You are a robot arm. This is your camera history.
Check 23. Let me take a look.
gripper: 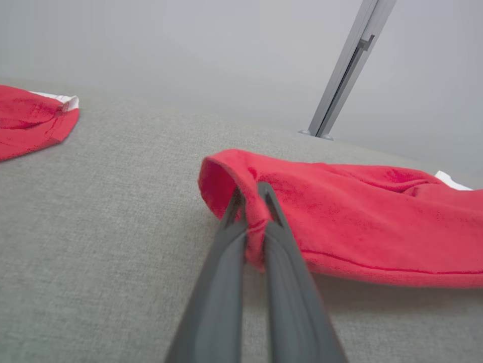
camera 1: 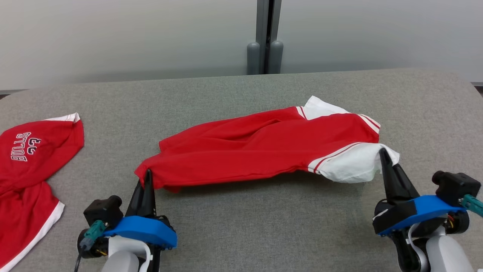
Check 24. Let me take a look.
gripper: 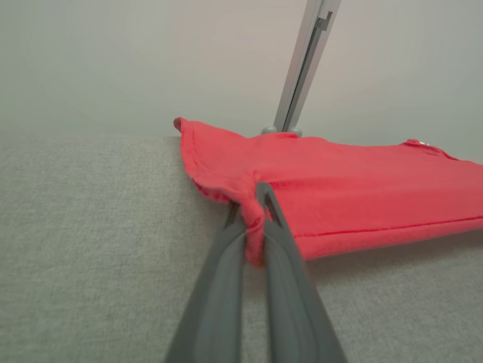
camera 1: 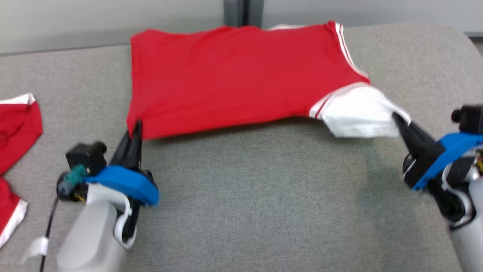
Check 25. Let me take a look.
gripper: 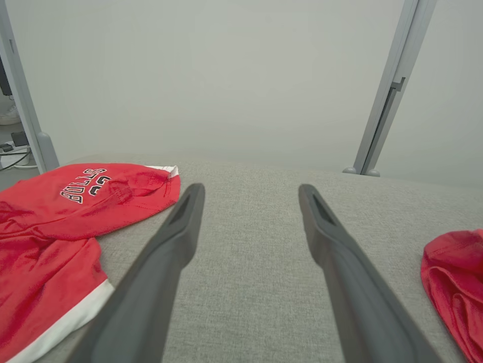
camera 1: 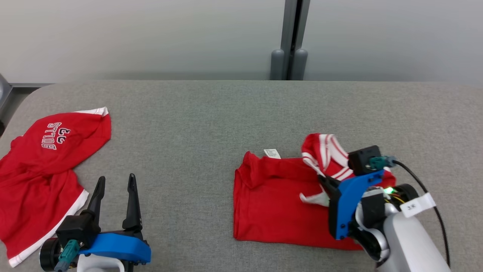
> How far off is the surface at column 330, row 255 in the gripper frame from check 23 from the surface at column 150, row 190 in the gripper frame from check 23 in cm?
15.1 centimetres
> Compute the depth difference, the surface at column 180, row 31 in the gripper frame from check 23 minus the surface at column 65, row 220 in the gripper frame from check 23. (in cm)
36.5 centimetres
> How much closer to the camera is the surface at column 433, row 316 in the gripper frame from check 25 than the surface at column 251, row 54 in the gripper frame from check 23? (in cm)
36.7 centimetres
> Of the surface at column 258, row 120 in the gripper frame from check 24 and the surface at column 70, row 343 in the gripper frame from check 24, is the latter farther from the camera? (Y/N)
N
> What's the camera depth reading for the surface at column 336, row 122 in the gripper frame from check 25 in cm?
64.8 centimetres
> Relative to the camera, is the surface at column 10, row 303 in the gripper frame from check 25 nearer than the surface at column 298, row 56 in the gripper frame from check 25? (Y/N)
Y
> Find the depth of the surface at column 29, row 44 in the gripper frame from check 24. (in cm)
43.1 centimetres
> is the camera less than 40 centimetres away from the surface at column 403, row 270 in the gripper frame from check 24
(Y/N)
Y
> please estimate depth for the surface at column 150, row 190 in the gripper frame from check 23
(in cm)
21.0 centimetres
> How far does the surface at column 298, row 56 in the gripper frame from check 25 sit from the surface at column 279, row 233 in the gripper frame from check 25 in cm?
48.3 centimetres
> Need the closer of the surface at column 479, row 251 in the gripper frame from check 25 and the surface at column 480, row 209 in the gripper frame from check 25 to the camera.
the surface at column 479, row 251 in the gripper frame from check 25
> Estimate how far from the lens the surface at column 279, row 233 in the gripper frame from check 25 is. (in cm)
27.2 centimetres
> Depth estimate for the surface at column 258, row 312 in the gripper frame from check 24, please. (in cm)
14.3 centimetres
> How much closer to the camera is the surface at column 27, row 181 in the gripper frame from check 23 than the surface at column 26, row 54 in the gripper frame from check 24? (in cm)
24.8 centimetres
